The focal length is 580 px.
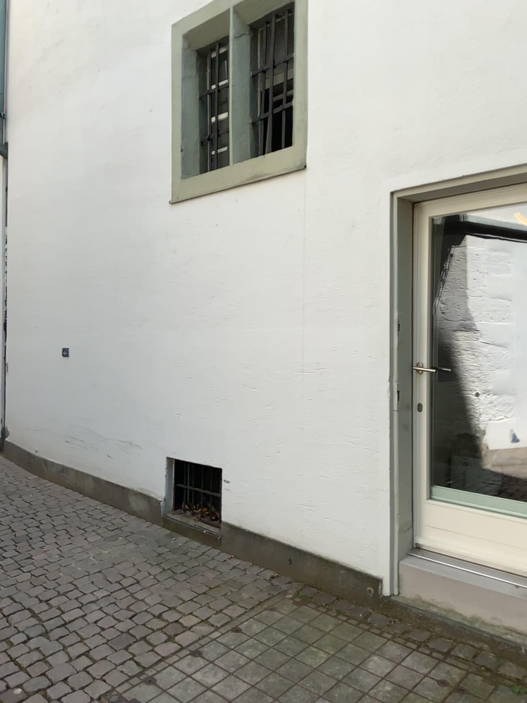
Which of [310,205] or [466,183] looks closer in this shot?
[466,183]

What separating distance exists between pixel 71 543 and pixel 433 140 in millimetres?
3324

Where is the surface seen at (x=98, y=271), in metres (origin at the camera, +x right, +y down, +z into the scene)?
(-1.39, -0.65, 4.90)

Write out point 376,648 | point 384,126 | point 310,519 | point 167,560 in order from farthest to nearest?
point 167,560, point 310,519, point 384,126, point 376,648

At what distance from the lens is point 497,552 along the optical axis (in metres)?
2.78

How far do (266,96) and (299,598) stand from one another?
10.1ft

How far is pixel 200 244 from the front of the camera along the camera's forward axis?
13.2ft

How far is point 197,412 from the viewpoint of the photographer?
13.1 feet

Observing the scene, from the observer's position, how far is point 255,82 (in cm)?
384

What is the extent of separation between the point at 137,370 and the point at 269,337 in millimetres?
1395

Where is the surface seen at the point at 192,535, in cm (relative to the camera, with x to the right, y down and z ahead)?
(-50, 127, 400)

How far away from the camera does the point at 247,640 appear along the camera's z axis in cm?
275

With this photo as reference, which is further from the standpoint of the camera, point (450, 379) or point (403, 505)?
point (450, 379)

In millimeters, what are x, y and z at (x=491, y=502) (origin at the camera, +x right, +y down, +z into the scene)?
(1123, 758, 2895)

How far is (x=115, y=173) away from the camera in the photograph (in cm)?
475

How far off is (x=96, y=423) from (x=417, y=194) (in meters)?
3.25

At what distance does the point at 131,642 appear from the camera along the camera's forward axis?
110 inches

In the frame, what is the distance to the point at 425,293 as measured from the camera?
10.2 ft

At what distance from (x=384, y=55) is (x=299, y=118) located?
622 millimetres

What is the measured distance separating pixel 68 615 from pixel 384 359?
6.94 feet

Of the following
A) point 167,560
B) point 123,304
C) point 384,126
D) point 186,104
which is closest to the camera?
point 384,126

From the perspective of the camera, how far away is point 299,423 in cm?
338

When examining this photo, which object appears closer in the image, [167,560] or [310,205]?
[310,205]
